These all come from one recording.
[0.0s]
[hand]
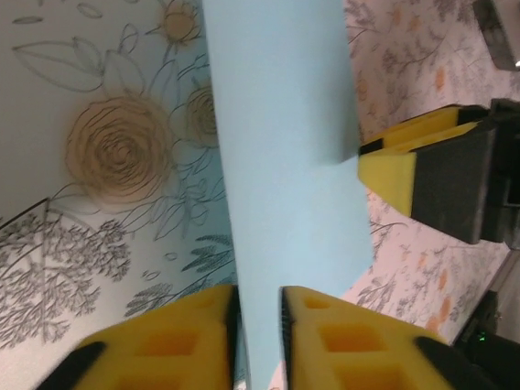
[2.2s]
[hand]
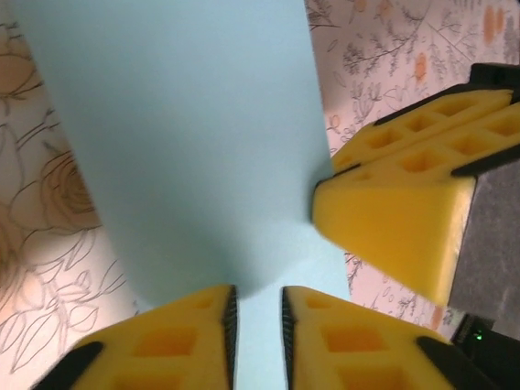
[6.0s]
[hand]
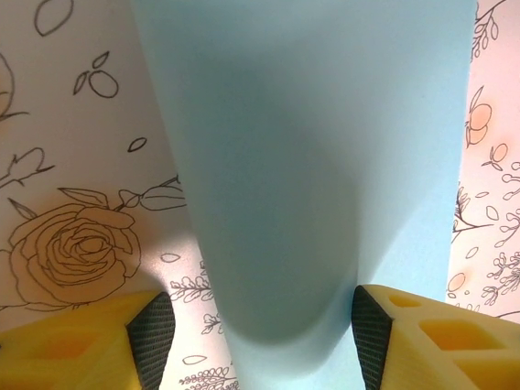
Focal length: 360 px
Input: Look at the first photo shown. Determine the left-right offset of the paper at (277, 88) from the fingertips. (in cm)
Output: Right by 1.0 centimetres.
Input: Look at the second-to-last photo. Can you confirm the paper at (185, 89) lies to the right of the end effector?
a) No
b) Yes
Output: a)
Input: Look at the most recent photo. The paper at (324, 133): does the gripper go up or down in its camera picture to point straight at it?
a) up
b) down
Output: a)
